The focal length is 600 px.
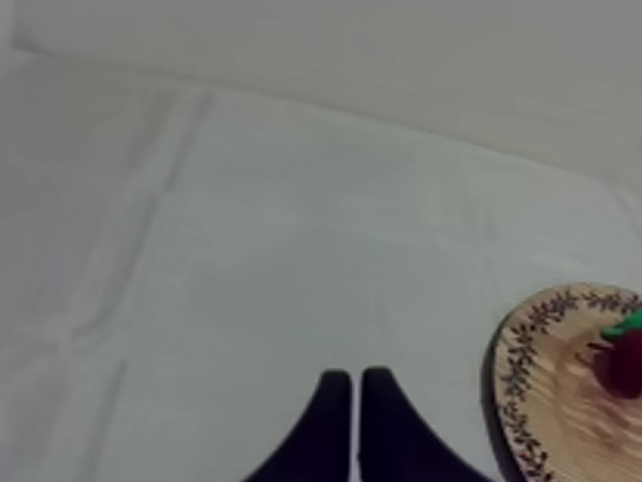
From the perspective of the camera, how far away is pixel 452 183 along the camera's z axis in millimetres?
608

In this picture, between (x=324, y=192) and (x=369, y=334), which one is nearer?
(x=369, y=334)

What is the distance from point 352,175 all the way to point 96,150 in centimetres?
24.1

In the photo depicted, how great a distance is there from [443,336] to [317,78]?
0.370 meters

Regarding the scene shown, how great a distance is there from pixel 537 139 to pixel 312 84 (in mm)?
286

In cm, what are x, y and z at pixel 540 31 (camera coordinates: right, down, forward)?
(25.5, -24.6, 63.3)

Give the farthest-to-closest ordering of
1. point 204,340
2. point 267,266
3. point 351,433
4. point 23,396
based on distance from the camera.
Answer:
point 267,266 → point 204,340 → point 23,396 → point 351,433

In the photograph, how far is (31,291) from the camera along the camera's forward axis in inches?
14.01

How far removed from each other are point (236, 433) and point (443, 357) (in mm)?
161

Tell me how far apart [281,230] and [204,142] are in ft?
0.464

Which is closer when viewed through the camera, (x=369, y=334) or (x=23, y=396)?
(x=23, y=396)

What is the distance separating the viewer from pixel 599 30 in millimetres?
631

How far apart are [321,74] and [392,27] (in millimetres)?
98

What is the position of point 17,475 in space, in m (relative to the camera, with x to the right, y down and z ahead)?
(-0.153, 0.116, 0.254)

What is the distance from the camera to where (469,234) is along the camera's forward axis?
537mm

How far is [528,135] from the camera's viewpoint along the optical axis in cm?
69.9

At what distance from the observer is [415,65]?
0.661 m

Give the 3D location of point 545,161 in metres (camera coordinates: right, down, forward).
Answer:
(0.283, -0.101, 0.713)

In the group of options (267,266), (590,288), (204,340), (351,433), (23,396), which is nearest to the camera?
(351,433)

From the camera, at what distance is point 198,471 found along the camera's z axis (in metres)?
0.285

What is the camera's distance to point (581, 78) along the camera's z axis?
66.1 cm

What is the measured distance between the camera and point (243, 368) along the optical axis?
0.351m
